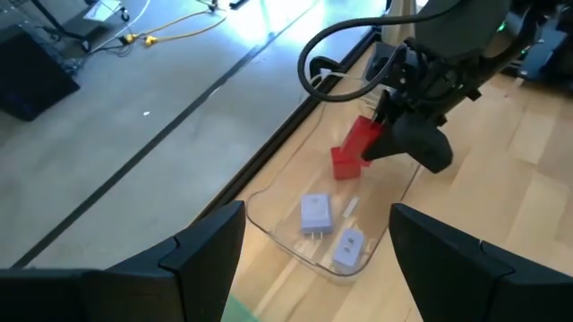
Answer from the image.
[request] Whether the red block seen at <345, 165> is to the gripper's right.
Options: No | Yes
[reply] Yes
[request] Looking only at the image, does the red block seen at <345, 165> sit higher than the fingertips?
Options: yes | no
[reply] yes
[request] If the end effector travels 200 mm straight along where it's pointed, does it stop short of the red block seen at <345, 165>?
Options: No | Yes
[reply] Yes
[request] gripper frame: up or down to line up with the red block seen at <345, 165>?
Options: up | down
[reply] down
